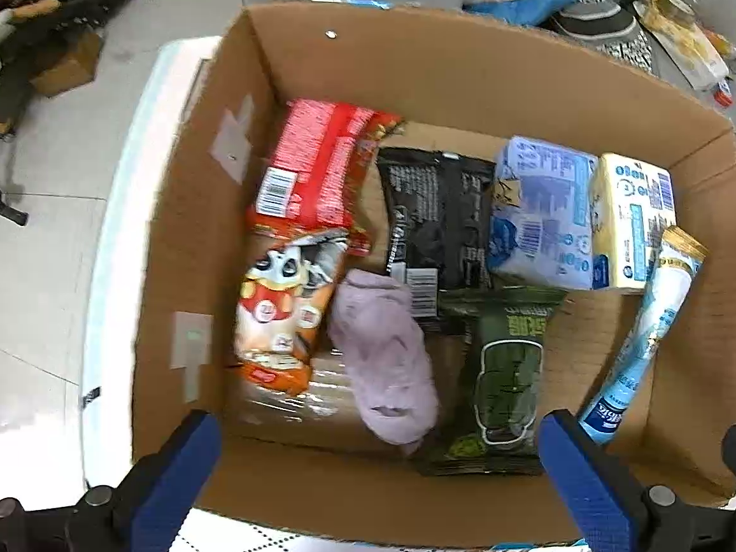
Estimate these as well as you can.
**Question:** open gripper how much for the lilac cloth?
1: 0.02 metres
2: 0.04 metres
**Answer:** 2

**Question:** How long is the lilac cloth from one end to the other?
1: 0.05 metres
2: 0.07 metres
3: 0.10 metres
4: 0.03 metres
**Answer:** 3

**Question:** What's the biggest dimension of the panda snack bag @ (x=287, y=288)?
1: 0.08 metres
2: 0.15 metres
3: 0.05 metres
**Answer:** 1

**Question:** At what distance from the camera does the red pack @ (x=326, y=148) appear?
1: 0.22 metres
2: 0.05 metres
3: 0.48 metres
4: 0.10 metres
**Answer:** 1

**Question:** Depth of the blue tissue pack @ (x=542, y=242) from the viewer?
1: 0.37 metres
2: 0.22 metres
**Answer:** 2

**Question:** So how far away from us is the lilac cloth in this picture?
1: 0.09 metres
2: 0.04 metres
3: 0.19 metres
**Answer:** 3

